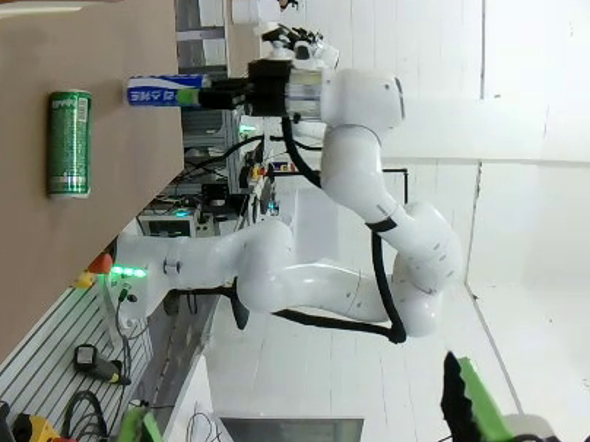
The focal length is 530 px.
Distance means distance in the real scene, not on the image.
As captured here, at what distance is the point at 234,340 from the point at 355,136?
3.626 meters

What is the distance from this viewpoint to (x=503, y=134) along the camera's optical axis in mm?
3979

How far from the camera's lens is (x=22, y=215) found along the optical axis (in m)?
0.546

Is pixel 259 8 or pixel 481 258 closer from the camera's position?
pixel 259 8

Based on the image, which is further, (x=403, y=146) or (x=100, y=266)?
(x=403, y=146)

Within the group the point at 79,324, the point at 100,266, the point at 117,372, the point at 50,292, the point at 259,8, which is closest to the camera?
the point at 50,292

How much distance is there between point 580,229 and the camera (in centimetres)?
414.5

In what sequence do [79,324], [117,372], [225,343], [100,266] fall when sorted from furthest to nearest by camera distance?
[225,343]
[117,372]
[79,324]
[100,266]

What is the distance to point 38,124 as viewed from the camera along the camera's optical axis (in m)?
0.575

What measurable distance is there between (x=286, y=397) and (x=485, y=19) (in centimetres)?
316.7

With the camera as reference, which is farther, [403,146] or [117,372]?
[403,146]

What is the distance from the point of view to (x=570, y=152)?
3936mm

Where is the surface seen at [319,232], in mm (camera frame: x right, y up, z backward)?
(143, -68, -3133)

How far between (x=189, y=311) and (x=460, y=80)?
289.3cm

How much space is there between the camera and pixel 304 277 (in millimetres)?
1058

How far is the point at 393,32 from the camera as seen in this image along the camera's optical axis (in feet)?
12.529

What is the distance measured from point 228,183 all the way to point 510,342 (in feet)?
8.260

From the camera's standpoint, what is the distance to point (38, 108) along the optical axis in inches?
22.47

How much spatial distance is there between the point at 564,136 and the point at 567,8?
103.9 centimetres

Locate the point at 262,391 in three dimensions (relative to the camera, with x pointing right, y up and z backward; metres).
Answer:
(-0.227, -1.221, -3.647)

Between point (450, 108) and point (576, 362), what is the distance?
7.058 ft

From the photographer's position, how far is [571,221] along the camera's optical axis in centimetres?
413.7

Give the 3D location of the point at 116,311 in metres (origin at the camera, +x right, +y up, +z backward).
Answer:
(-0.389, -0.197, -1.097)
